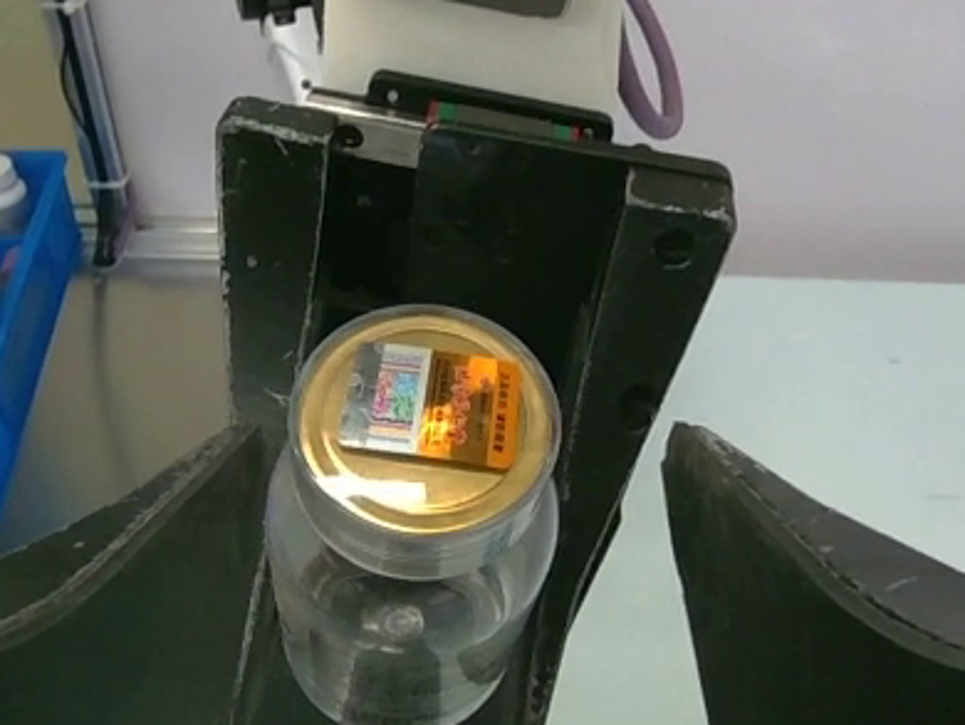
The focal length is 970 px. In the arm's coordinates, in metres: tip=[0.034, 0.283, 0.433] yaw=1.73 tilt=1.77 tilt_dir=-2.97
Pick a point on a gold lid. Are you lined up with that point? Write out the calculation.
Gold lid: at (414, 496)
Where the gripper would land if it went straight down: (463, 440)
Gap right in the picture ≈ -0.006 m
Gap up in the picture ≈ -0.014 m
Picture right, in the arm's axes = (cos(yaw), sin(yaw)) = (cos(1.73), sin(1.73)) = (-0.159, 0.987)
Picture up, in the arm's axes = (-sin(yaw), cos(yaw)) = (-0.987, -0.159)
Move = gap right × picture right + gap up × picture up = -0.006 × (-0.159, 0.987) + (-0.014) × (-0.987, -0.159) = (0.015, -0.004) m
Target = tip + move = (0.034, 0.283) + (0.015, -0.004) = (0.049, 0.279) m
Distance to move = √(0.015² + (-0.004)²) = 0.016 m
Lined up (within 0.02 m)? 0.016 < 0.02, so yes
